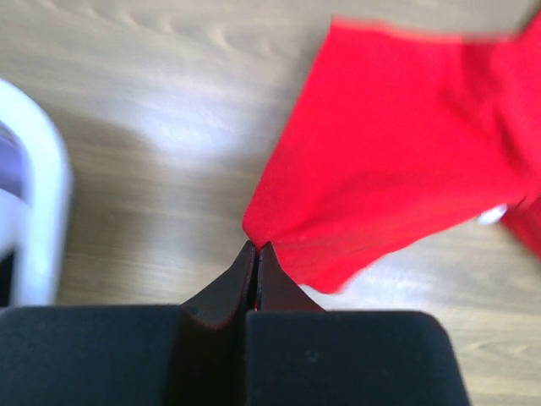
Input: If you stretched a string from point 489,68 straight to point 490,85, how long would it be (cm)? Tell me briefly.
Output: Looks like 1.2 cm.
Input: If you stretched a string from the red t-shirt at 397,144 straight to point 268,211, how long would it be (cm)? Tell me briefly.
Output: Looks like 11.5 cm.
Input: If you stretched a string from point 297,206 straight to point 211,242, how long would it be (cm)? Tell me briefly.
Output: Looks like 7.0 cm.
Input: If you stretched a string from point 493,94 straight to point 173,106, how long would it be (cm)? Tell me briefly.
Output: Looks like 24.2 cm.
Input: Compute the depth of point 211,242 in camera coordinates. In cm, please. Answer in a sentence.
Output: It's 25.0 cm away.
